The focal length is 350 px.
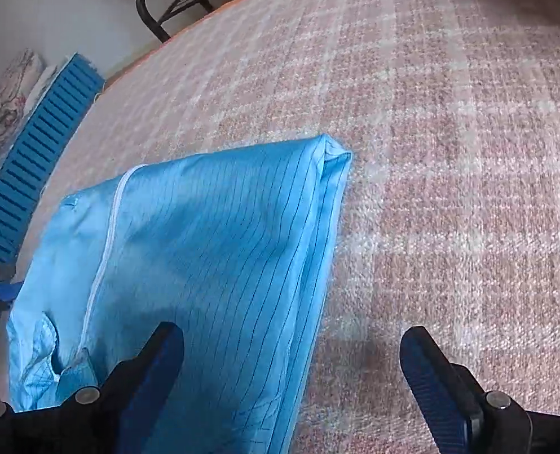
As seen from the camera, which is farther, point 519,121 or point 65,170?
point 65,170

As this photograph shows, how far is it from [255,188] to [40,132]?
2.095 metres

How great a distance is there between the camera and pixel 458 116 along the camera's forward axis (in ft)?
0.522

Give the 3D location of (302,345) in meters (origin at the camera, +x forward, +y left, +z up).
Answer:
(0.139, -0.009, -0.050)

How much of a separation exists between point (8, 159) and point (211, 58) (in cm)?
182.9

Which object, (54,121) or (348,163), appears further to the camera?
(54,121)

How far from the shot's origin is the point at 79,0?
1.449 m

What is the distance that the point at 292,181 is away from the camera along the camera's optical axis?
16.7 centimetres

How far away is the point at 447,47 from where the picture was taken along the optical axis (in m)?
0.186

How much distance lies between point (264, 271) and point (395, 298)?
5.9 cm

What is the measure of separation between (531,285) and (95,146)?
21.12 inches

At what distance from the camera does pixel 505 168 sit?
0.134 metres

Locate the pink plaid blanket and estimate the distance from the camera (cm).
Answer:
(511,181), 13.0 cm

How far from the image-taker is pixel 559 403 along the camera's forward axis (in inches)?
3.20

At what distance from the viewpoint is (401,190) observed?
0.158 metres

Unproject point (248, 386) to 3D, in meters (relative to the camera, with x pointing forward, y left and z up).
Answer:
(0.133, 0.013, -0.066)

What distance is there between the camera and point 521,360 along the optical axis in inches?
3.83

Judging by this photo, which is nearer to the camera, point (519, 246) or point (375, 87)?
point (519, 246)
